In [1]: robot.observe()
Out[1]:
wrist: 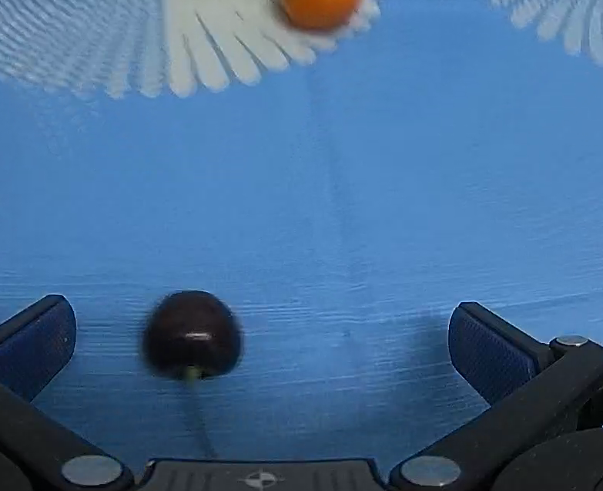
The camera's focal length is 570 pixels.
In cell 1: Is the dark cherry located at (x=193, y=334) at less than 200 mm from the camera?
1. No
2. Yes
2.
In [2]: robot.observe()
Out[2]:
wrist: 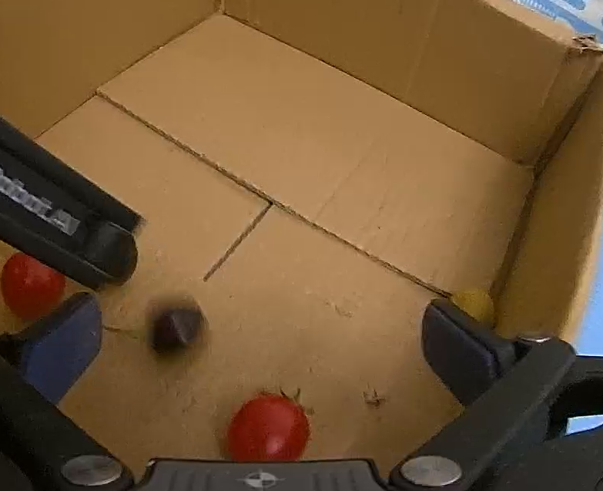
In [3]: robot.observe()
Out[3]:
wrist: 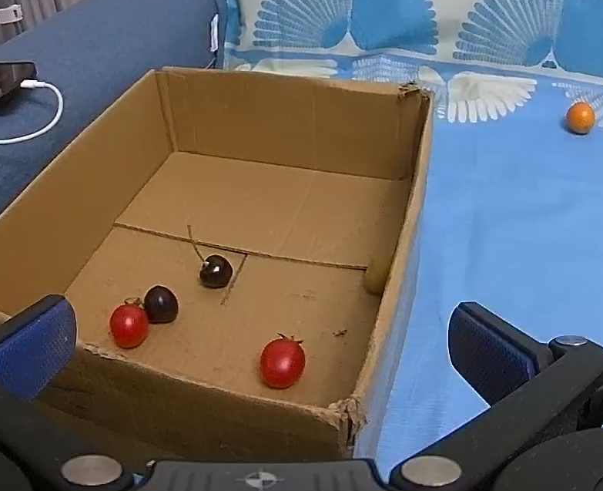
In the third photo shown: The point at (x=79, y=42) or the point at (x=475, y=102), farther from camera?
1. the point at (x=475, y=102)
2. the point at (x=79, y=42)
1.
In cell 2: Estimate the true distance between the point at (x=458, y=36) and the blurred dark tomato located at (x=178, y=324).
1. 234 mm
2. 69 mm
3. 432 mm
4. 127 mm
1.
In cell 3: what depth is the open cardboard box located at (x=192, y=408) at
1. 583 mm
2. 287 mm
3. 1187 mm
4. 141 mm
2.
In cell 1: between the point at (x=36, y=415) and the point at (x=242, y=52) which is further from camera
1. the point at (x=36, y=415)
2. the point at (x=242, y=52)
2.
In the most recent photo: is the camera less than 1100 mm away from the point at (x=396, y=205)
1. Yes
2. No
1.
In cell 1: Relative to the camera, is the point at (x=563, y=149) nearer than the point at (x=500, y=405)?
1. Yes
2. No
2.
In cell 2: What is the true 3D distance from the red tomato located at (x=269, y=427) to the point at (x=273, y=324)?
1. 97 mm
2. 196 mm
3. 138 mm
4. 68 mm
4.
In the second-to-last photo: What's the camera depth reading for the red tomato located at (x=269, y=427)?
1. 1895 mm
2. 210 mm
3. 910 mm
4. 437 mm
2.
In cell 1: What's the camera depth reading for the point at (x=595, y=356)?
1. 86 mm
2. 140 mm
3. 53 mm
1.
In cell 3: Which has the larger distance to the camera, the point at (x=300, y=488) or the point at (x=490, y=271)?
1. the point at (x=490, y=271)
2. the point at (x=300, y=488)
1.
